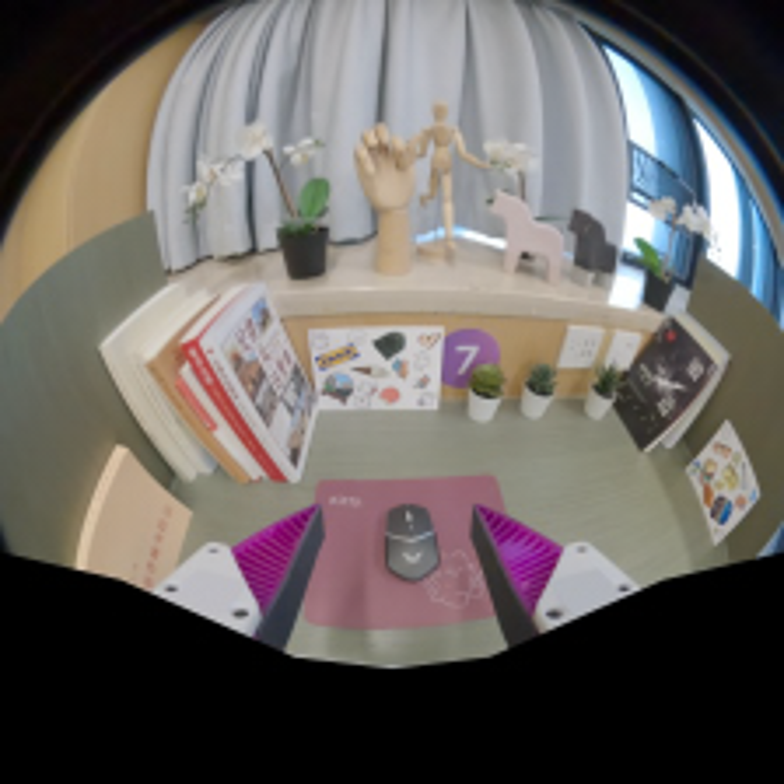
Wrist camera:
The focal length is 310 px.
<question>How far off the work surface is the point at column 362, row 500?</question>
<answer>0.000 meters.</answer>
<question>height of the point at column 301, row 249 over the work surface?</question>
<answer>0.270 meters.</answer>
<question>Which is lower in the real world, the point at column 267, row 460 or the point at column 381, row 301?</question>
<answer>The point at column 267, row 460.</answer>
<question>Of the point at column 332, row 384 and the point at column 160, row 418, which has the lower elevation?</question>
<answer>The point at column 332, row 384.</answer>
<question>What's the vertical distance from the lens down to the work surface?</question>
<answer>0.377 meters.</answer>
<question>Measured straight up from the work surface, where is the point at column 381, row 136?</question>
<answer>0.449 meters.</answer>
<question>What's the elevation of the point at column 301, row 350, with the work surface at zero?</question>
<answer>0.114 meters.</answer>
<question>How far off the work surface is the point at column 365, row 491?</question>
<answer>0.000 meters.</answer>
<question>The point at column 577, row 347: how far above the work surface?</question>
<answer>0.123 meters.</answer>
